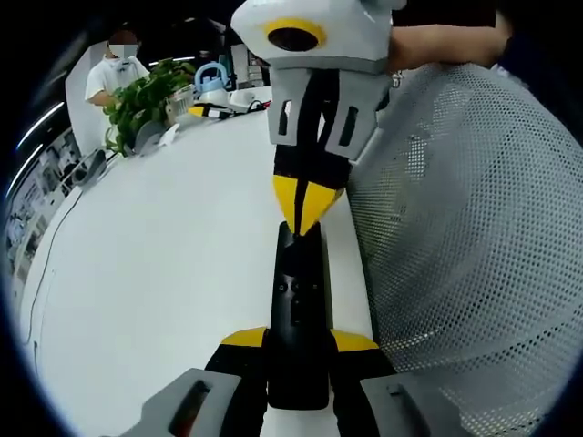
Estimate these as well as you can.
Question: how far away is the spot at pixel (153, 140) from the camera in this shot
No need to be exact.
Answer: The spot at pixel (153, 140) sits 36 cm from the camera.

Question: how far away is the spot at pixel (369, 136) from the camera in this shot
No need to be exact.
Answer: The spot at pixel (369, 136) sits 10 cm from the camera.

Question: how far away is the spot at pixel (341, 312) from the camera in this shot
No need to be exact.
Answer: The spot at pixel (341, 312) sits 13 cm from the camera.

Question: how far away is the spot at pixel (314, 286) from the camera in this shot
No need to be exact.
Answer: The spot at pixel (314, 286) sits 13 cm from the camera.

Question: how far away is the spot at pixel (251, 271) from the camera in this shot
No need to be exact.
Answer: The spot at pixel (251, 271) sits 16 cm from the camera.

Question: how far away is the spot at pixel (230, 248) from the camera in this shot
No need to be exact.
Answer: The spot at pixel (230, 248) sits 17 cm from the camera.

